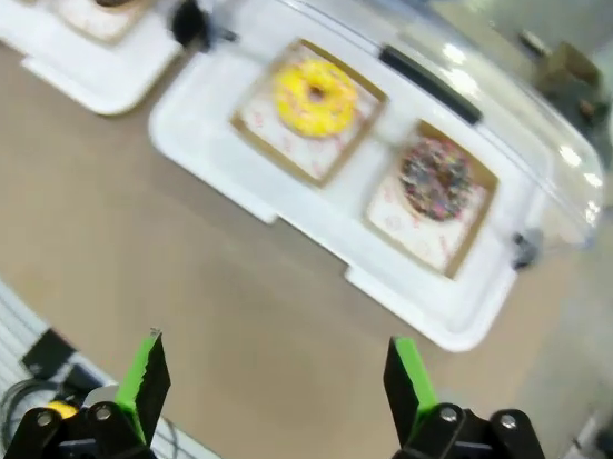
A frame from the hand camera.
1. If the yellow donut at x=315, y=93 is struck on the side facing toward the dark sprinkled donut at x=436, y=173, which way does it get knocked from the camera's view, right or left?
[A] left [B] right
A
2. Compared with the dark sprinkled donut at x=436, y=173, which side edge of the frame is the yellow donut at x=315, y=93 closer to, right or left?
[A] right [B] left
B
